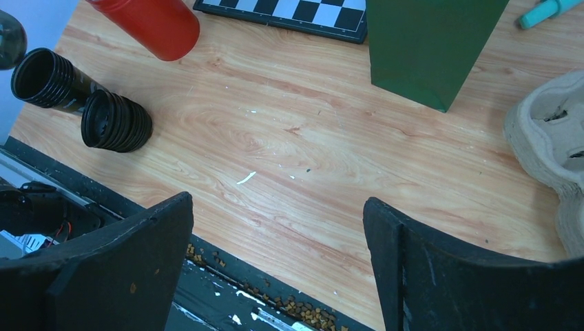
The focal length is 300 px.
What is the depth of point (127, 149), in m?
0.494
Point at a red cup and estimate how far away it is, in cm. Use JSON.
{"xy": [159, 22], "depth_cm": 46.2}
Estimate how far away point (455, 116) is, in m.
0.386
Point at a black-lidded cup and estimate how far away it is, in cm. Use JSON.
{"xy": [51, 85], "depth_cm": 43.9}
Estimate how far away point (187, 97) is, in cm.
51.1
